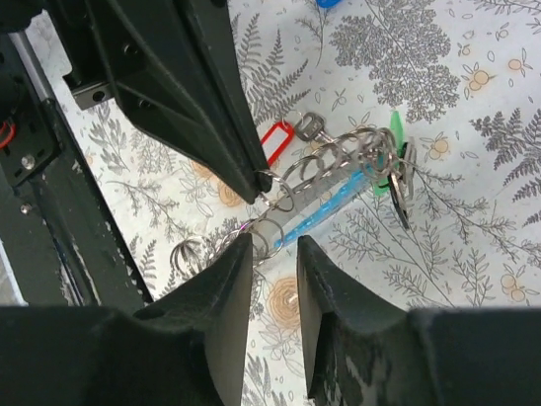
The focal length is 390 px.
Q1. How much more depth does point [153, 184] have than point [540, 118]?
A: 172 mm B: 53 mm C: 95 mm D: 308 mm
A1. C

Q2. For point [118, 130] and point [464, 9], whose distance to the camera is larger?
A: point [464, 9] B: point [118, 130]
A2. B

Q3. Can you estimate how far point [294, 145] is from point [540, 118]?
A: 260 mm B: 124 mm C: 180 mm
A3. C

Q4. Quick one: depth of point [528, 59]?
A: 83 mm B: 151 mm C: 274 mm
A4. C

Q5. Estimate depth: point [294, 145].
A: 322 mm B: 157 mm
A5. A

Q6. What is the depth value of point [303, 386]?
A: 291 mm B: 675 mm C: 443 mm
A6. A

